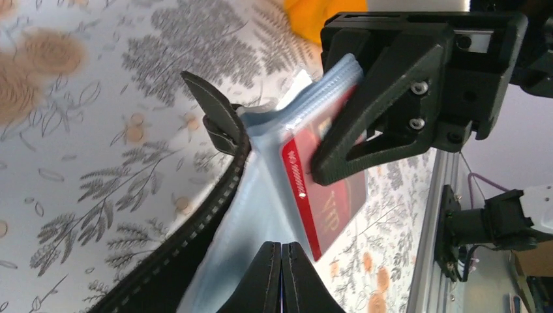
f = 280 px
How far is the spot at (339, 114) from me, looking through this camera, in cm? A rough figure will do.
Looks like 13 cm.
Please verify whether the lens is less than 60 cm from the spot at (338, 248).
yep
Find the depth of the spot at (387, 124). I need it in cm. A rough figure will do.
Roughly 16 cm from the viewpoint.
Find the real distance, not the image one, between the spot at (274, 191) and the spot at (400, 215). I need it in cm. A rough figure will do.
Just about 38 cm.
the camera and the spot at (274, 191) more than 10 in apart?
nope
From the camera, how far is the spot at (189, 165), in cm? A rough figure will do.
22 cm from the camera.
